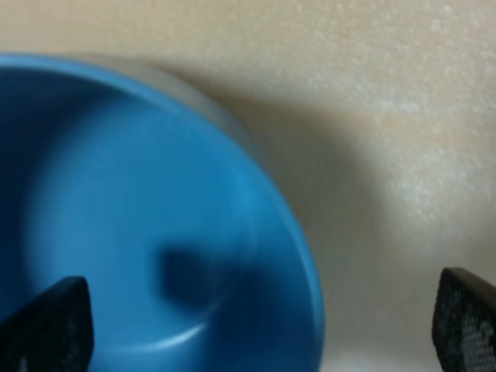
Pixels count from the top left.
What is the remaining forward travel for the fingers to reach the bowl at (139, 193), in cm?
3.5 cm
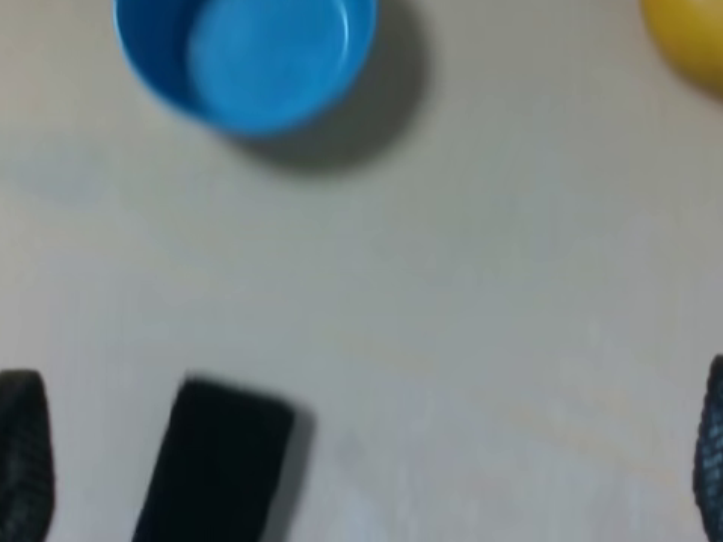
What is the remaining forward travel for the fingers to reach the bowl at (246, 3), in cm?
34.8 cm
